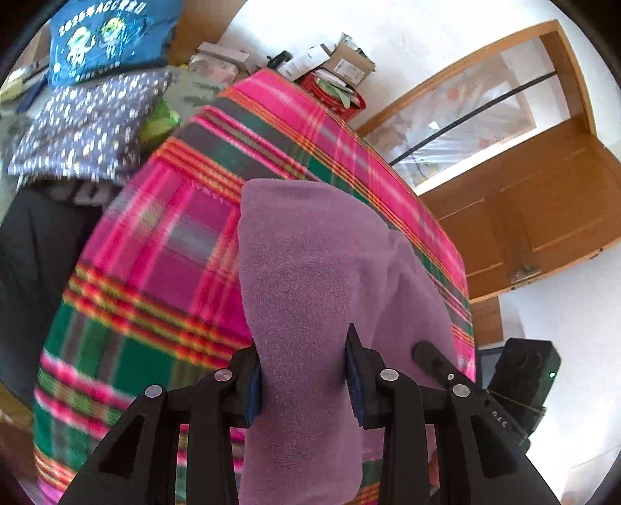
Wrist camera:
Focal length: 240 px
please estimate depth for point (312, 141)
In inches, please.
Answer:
12.1 inches.
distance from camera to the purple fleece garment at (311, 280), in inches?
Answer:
It's about 4.2 inches away.
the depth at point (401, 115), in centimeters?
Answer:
125.3 centimeters.
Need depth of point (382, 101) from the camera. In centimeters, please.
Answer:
Around 99.7 centimeters.
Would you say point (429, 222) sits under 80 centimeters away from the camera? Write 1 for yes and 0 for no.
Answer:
1
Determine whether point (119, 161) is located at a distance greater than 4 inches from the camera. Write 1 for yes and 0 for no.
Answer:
1
